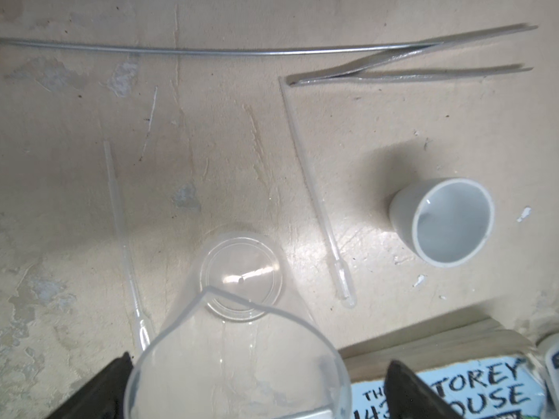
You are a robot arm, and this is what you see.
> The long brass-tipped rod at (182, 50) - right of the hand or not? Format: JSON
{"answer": false}
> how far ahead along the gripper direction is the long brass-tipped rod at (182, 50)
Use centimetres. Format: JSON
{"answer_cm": 10.7}
